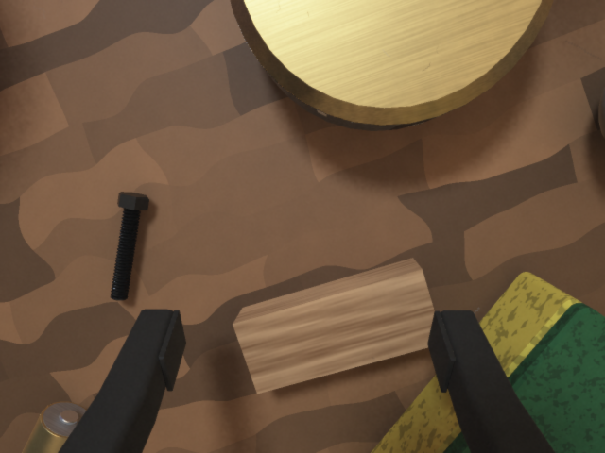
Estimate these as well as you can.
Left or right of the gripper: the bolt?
Left, I think.
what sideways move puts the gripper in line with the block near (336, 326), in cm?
From here, 0.9 cm to the right.
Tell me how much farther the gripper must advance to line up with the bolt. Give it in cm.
3.5 cm along the approach axis.
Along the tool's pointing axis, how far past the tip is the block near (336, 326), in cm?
1.2 cm more.
